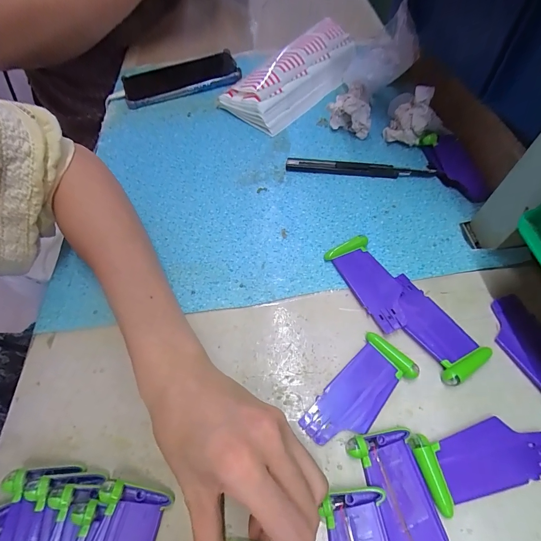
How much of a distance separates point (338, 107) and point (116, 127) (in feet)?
0.936

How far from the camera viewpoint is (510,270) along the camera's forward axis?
0.273 m

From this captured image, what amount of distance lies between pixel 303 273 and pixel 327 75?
31.6 cm

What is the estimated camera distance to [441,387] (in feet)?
0.753

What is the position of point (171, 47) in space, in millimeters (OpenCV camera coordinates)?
(-157, -354, 488)

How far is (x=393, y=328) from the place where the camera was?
24.9 cm

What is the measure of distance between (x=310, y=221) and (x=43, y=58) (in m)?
0.572

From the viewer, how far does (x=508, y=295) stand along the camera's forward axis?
0.847 feet

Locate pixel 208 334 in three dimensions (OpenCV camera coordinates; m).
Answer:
(-0.052, 0.054, 0.258)

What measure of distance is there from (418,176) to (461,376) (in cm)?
21.6

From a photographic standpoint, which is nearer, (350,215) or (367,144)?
(350,215)

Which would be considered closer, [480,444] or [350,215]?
[480,444]

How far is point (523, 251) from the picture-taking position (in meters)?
0.274

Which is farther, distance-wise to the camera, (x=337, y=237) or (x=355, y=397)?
(x=337, y=237)

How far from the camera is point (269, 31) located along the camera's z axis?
1.840 ft

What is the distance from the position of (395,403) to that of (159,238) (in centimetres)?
25.8

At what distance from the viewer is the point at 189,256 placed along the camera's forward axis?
29.9 cm

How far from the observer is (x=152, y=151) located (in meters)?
0.380

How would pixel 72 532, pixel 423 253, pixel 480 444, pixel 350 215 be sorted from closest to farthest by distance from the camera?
pixel 72 532 → pixel 480 444 → pixel 423 253 → pixel 350 215

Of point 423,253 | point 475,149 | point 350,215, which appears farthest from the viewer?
point 475,149

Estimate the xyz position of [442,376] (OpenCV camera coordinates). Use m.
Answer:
(0.129, 0.079, 0.230)

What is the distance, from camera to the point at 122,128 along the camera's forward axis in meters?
0.406

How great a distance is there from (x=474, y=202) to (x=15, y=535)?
445 millimetres
